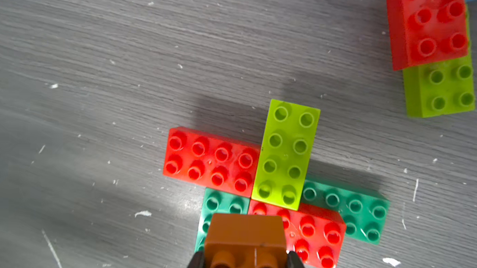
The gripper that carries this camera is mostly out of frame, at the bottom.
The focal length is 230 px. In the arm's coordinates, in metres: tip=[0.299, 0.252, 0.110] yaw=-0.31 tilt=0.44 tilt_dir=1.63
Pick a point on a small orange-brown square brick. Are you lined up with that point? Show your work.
Small orange-brown square brick: pixel (244, 242)
Spot straight below the gripper: (249, 262)
Gap right in the picture: about 0.000 m
Gap up in the picture: about 0.013 m
Picture right, in the arm's axes = (cos(yaw), sin(yaw)) = (cos(-0.31), sin(-0.31)) = (0.952, -0.305)
Picture up, in the arm's axes = (-sin(yaw), cos(yaw)) = (0.305, 0.952)
Move = gap right * picture right + gap up * picture up = 0.000 * (0.952, -0.305) + 0.013 * (0.305, 0.952) = (0.004, 0.012) m
Target = tip + move = (0.299, 0.252) + (0.004, 0.012) = (0.303, 0.264) m
Length of the move = sqrt(0.004^2 + 0.012^2) = 0.013 m
Lined up (within 0.02 m)? 0.013 < 0.02, so yes
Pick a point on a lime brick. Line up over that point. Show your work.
Lime brick: pixel (292, 120)
Spot straight below the gripper: (249, 262)
Gap right in the picture: about 0.018 m
Gap up in the picture: about 0.054 m
Picture right, in the arm's axes = (cos(yaw), sin(yaw)) = (cos(-0.31), sin(-0.31)) = (0.952, -0.305)
Picture up, in the arm's axes = (-sin(yaw), cos(yaw)) = (0.305, 0.952)
Move = gap right * picture right + gap up * picture up = 0.018 * (0.952, -0.305) + 0.054 * (0.305, 0.952) = (0.034, 0.046) m
Target = tip + move = (0.299, 0.252) + (0.034, 0.046) = (0.333, 0.298) m
Length of the move = sqrt(0.034^2 + 0.046^2) = 0.057 m
Lined up to begin with (within 0.02 m)? 0.057 >= 0.02, so no
